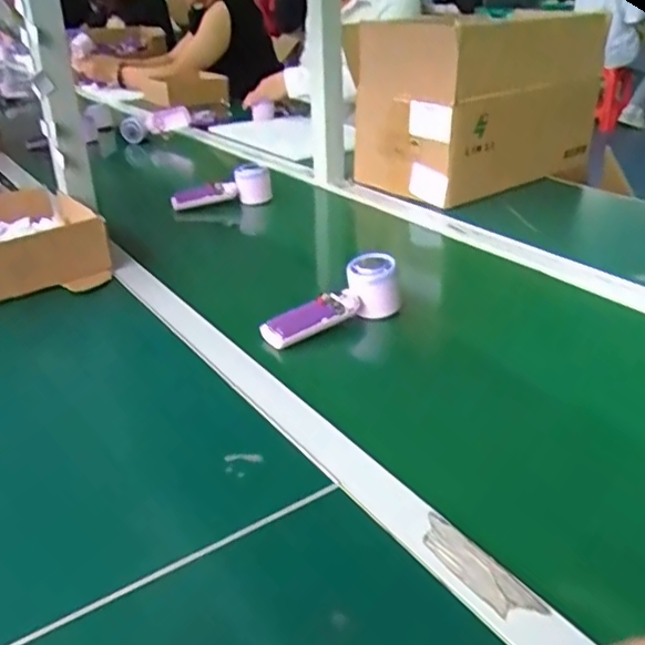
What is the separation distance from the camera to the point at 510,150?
1094 millimetres

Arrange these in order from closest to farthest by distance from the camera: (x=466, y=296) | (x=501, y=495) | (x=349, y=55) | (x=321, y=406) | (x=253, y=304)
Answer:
1. (x=321, y=406)
2. (x=501, y=495)
3. (x=466, y=296)
4. (x=349, y=55)
5. (x=253, y=304)

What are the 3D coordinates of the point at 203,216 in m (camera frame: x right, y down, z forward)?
(-0.199, -0.177, 1.144)

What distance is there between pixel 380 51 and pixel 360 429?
643 mm

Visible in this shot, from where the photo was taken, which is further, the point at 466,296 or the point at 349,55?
the point at 349,55

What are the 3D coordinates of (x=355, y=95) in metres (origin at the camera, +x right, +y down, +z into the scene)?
(0.055, -0.379, 1.147)

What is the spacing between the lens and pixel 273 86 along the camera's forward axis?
1712 mm

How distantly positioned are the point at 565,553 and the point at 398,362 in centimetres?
34.3

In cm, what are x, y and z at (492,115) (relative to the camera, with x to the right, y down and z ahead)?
(25.6, -31.1, 103.1)

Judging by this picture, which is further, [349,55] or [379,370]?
[349,55]

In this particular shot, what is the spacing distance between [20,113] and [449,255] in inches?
65.64

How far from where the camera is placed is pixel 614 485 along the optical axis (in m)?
0.876

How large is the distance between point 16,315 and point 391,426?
46.7 centimetres

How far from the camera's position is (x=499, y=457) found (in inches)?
33.62

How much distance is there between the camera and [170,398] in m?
1.041

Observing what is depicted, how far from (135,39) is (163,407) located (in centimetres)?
188.8

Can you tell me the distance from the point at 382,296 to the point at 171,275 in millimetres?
556

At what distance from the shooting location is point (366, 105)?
1143 millimetres

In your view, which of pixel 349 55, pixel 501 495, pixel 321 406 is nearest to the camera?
pixel 321 406

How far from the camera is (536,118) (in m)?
1.113

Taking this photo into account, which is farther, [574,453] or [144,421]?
[144,421]

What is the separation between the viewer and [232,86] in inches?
85.58

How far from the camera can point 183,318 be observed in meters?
0.975
